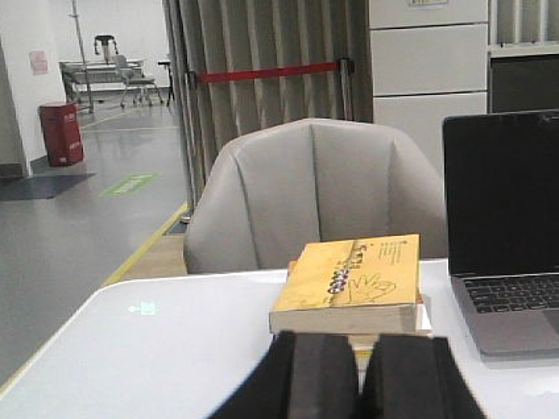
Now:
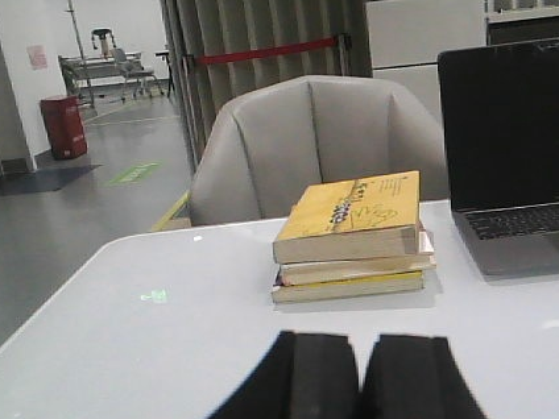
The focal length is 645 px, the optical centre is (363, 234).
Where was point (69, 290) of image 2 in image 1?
[58, 344]
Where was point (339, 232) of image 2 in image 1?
[337, 306]
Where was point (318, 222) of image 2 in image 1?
[316, 290]
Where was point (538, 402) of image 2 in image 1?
out of view
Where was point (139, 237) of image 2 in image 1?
[132, 284]
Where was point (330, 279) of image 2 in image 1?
hidden
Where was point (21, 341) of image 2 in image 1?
[7, 405]
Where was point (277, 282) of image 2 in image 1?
hidden
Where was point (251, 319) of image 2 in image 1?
hidden
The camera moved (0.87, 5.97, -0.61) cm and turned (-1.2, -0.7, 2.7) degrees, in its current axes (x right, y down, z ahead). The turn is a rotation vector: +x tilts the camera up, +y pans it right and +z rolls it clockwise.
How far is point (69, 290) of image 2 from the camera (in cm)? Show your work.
Match in image 1: (58, 344)
Lens distortion: small
Corrected for the turn = (58, 344) rotated by (1.2, 0.7, -2.7) degrees = (74, 343)
Disparity in y = 343 - 290 = 53 px
Pixels from centre = 343 - 234 = 109 px
Depth = (focal length × move down - pixels from centre × move ahead) / disparity = (645 × 5.97 - 109 × (-0.61)) / 53 = (3850.65 - (-66.49)) / 53 = 3917.14 / 53 = 73.9 cm
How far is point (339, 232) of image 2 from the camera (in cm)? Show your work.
Match in image 1: (337, 306)
Lens distortion: small
Corrected for the turn = (337, 306) rotated by (1.2, 0.7, -2.7) degrees = (348, 293)
Disparity in y = 293 - 232 = 61 px
Pixels from centre = 293 - 234 = 59 px
Depth = (focal length × move down - pixels from centre × move ahead) / disparity = (645 × 5.97 - 59 × (-0.61)) / 61 = (3850.65 - (-35.99)) / 61 = 3886.64 / 61 = 63.7 cm
